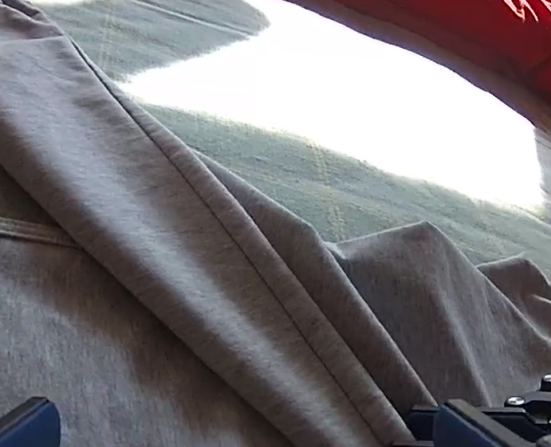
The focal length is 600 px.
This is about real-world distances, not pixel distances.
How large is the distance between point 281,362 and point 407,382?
0.180 feet

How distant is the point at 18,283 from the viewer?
21.6cm

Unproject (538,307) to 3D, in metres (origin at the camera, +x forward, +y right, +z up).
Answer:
(0.386, 0.185, -0.057)

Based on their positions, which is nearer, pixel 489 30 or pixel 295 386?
pixel 295 386

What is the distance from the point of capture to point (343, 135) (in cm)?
46.6

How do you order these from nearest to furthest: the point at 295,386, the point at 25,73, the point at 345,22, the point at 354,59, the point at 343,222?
the point at 295,386 < the point at 25,73 < the point at 343,222 < the point at 354,59 < the point at 345,22

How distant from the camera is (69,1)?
1.490 ft

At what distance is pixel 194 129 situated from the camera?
37.2cm

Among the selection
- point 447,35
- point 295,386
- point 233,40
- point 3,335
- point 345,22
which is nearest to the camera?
point 3,335

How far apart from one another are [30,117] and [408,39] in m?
0.677

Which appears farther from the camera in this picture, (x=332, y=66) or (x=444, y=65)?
(x=444, y=65)

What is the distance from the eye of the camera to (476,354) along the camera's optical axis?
0.304 meters

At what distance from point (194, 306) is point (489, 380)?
0.174 m

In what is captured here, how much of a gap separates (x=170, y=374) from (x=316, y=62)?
0.424m

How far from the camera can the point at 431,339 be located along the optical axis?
0.924 feet

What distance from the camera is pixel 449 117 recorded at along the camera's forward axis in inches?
25.09

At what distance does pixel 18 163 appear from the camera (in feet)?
0.830

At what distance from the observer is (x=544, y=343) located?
1.152 feet

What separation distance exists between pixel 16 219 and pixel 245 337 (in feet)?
0.366

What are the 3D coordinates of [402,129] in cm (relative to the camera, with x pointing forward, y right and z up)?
(54.0, 11.8, 8.8)

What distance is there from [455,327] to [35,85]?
0.256 meters

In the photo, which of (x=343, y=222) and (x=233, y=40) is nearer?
(x=343, y=222)

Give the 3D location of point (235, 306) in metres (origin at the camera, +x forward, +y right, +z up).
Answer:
(0.246, -0.017, -0.035)
